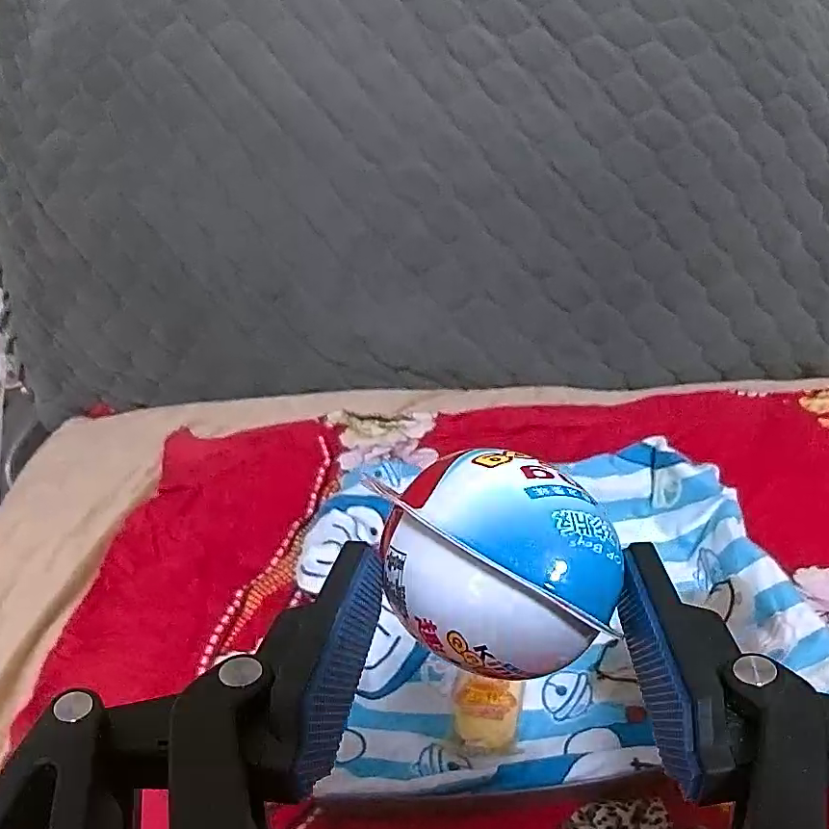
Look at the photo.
Toward the striped cartoon cloth at column 585, row 726, the blue-and-white toy ball at column 510, row 600 must move in the image in this vertical direction: down.
the depth move for the blue-and-white toy ball at column 510, row 600 to reach the striped cartoon cloth at column 585, row 726, relative to the camera, is farther
